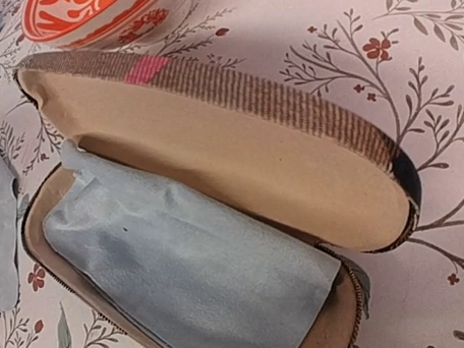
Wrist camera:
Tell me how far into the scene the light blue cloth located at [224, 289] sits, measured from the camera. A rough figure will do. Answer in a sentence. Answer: The distance between the lens and the light blue cloth located at [224, 289] is 5 in.
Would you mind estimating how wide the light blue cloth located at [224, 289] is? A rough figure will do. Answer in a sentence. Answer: The true width of the light blue cloth located at [224, 289] is 2 in.
